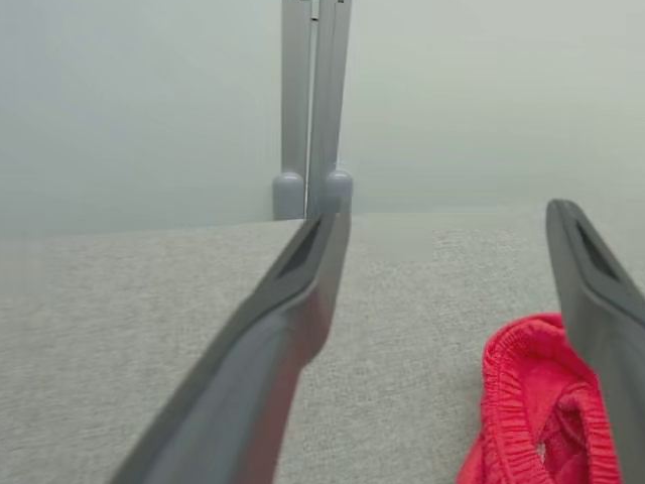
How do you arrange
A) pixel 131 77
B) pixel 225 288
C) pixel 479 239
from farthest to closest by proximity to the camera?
pixel 131 77 > pixel 479 239 > pixel 225 288

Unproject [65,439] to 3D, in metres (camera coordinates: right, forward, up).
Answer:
(-0.109, 0.246, -0.084)

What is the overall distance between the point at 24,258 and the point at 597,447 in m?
0.345

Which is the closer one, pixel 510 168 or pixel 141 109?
pixel 141 109

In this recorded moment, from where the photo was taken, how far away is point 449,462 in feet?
0.763

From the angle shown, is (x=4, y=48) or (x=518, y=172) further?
(x=518, y=172)

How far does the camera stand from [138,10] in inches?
21.16

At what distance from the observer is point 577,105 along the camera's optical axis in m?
0.682

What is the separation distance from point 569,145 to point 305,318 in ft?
2.535

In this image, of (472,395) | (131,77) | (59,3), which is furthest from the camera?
(131,77)

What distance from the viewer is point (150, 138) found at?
24.64 inches

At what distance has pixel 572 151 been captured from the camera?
2.407ft

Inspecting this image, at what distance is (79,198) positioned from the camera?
0.659 metres

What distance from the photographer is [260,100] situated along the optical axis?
2.023 feet

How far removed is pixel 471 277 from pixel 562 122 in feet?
1.616

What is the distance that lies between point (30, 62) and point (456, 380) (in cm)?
53.8

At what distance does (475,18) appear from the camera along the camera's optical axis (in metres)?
0.580

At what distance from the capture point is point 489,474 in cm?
20.8

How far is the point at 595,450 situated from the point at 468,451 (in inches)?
2.37

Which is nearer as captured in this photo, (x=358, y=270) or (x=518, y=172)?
(x=358, y=270)

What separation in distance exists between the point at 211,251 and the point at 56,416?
0.443 ft

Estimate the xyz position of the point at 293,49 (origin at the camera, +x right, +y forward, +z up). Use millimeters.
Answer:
(-35, 582, 228)

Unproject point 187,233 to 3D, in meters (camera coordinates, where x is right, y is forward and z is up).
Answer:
(-0.095, 0.385, 0.008)
